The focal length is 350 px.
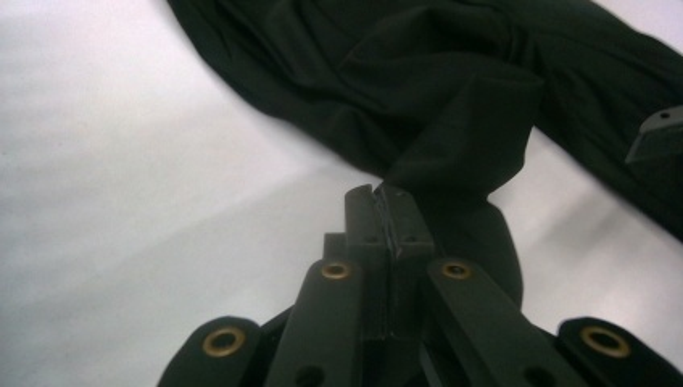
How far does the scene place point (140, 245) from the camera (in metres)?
0.14

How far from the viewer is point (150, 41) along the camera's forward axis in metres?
0.19

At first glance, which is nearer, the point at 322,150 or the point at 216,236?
the point at 216,236

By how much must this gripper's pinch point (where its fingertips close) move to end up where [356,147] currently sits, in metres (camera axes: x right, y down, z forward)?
(-0.002, -0.031, 0.066)

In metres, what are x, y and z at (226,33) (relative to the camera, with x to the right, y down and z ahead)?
(-0.065, -0.091, 0.197)

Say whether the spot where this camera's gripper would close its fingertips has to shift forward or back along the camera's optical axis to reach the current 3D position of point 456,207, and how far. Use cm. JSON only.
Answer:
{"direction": "forward", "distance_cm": 5.6}

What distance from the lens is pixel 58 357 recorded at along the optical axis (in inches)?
4.53

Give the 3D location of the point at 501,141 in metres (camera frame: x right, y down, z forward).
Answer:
(0.074, -0.024, 0.162)

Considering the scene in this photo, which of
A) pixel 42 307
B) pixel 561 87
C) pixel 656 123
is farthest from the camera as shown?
pixel 561 87

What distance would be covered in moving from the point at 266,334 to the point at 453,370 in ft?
0.12

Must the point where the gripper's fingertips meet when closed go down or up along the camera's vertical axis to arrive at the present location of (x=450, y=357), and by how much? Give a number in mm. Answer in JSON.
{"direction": "down", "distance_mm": 24}

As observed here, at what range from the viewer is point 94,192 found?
0.14 meters

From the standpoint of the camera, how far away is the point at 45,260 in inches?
5.00

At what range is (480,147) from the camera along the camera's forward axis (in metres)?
0.16

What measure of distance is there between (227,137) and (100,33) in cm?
9.2

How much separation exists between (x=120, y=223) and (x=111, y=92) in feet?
0.23

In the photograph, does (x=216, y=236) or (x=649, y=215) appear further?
(x=649, y=215)

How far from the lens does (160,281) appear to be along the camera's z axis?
133 mm

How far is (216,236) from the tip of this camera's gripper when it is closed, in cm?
7.1

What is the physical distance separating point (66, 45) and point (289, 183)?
0.430 feet

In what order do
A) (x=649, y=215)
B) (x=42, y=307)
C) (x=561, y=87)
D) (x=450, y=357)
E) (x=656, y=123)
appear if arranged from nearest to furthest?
(x=450, y=357) < (x=42, y=307) < (x=656, y=123) < (x=649, y=215) < (x=561, y=87)

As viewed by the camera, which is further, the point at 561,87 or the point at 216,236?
the point at 561,87

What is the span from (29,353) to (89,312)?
0.02 metres

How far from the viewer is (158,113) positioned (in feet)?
0.55

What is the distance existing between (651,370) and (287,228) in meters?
0.13

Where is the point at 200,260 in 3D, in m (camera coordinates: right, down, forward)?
(-0.057, 0.027, 0.140)

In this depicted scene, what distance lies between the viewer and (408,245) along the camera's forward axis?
3.03 inches
